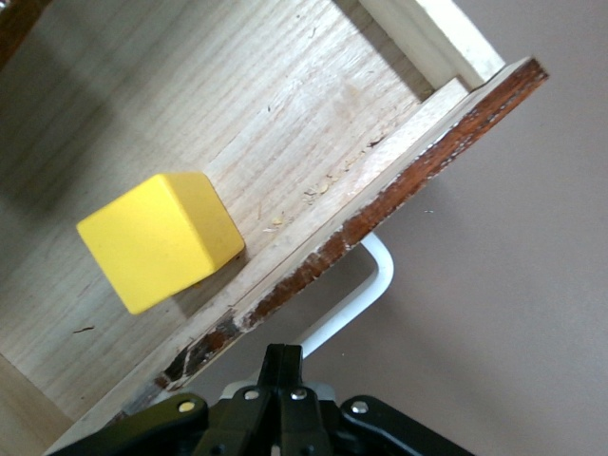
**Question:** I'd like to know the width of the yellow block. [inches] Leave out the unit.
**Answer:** 2.6

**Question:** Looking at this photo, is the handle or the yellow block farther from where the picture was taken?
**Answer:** handle

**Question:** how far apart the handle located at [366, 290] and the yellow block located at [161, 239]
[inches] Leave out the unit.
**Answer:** 4.6

